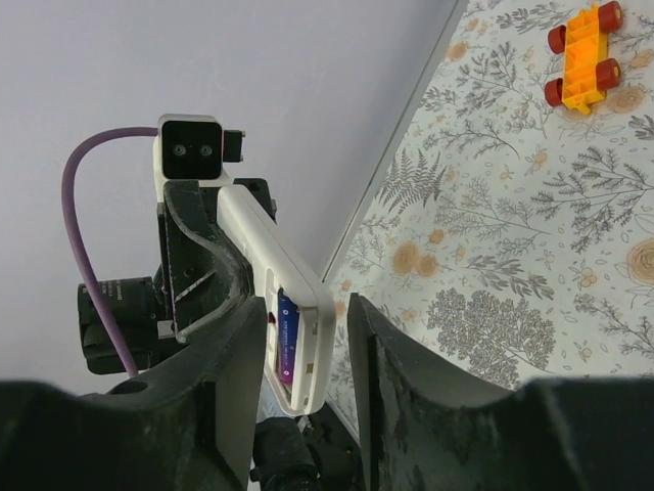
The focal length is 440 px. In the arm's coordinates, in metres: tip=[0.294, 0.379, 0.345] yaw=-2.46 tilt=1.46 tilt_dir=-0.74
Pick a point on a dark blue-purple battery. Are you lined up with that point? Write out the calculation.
Dark blue-purple battery: at (287, 309)
Spot straight below the gripper: (306, 304)
Offset right in the image ≈ -0.010 m
Offset up in the image ≈ 0.002 m
Image right, in the arm's axes = (cos(yaw), sin(yaw)) = (cos(-2.46), sin(-2.46)) = (-0.777, -0.630)
Image up, in the arm's axes = (-sin(yaw), cos(yaw)) = (0.630, -0.777)
Move = offset right × image right + offset up × image up = -0.010 × (-0.777, -0.630) + 0.002 × (0.630, -0.777) = (0.009, 0.005) m
Target = tip + move = (0.294, 0.379) + (0.009, 0.005) = (0.303, 0.384) m
Length of the move = √(0.009² + 0.005²) = 0.010 m
Lined up (within 0.02 m)? 0.010 < 0.02, so yes
